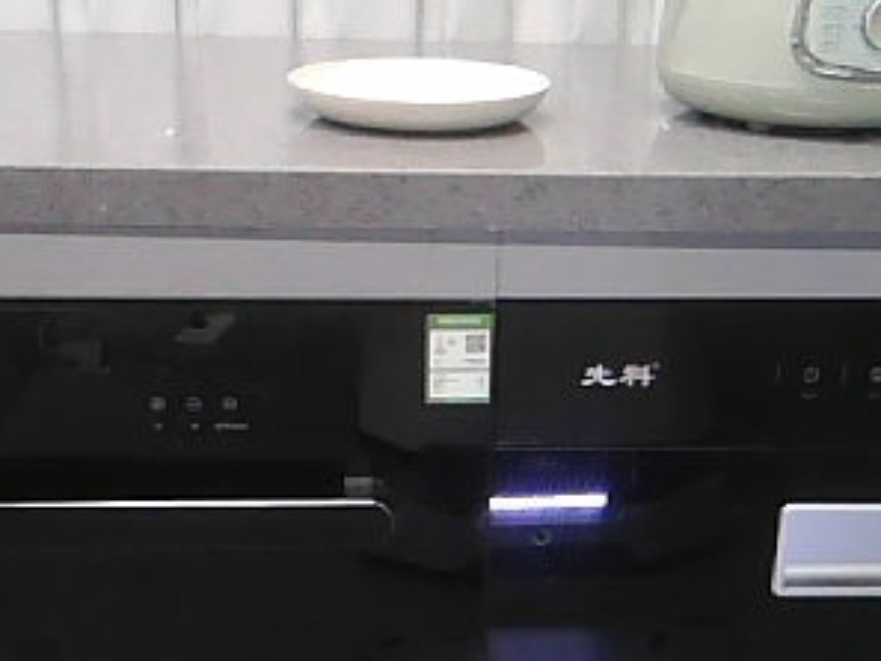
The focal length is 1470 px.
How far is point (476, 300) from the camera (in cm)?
98.9
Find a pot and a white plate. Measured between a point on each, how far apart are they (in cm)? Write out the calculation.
Pot: pixel (781, 34), depth ≈ 102.9 cm
White plate: pixel (387, 93), depth ≈ 110.2 cm
Difference across the image ≈ 27.9 cm
Depth difference = 110.2 − 102.9 = 7.3 cm
Straight-line distance = √(difference across the image² + depth difference²) = √(27.9² + 7.3²) = 28.8 cm
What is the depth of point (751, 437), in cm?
103.7
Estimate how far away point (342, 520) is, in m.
1.013
